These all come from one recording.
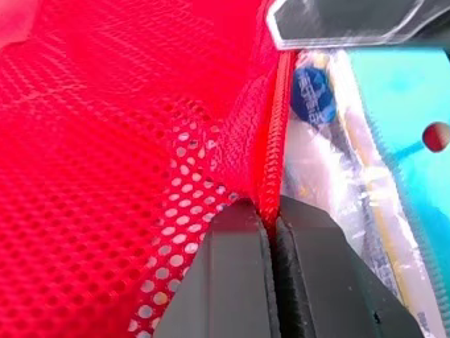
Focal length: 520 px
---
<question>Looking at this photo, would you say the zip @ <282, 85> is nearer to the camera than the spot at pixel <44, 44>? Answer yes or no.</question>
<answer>yes</answer>
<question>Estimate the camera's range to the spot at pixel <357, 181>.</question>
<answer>roughly 11.0 cm</answer>
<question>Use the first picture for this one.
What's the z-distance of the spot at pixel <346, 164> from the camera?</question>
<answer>roughly 11.2 cm</answer>
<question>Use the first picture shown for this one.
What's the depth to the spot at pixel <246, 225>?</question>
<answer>roughly 8.4 cm</answer>
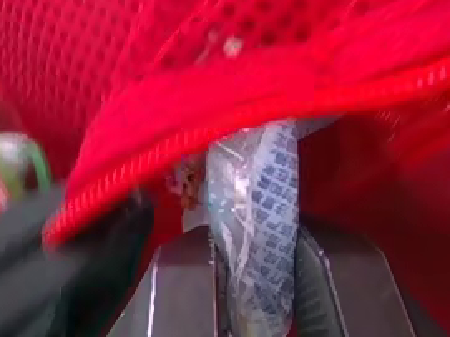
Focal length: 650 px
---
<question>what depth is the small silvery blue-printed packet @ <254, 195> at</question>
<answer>roughly 8.1 cm</answer>
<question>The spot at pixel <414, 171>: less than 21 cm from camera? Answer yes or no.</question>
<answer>yes</answer>
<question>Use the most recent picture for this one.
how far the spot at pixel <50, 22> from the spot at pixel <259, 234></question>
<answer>roughly 8.2 cm</answer>
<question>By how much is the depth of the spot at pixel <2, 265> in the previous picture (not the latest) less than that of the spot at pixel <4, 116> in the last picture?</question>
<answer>2.8 cm</answer>
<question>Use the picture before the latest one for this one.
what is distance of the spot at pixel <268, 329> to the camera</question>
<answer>roughly 6.1 cm</answer>
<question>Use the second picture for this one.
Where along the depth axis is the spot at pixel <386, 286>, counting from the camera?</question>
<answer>roughly 7.3 cm</answer>
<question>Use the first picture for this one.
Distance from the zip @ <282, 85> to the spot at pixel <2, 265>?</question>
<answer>roughly 7.8 cm</answer>
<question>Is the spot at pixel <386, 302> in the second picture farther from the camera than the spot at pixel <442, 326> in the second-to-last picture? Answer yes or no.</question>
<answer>no</answer>
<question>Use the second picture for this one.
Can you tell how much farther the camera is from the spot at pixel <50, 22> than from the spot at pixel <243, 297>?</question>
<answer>roughly 5.4 cm</answer>
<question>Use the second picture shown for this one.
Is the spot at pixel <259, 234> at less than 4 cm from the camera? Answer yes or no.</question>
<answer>no</answer>
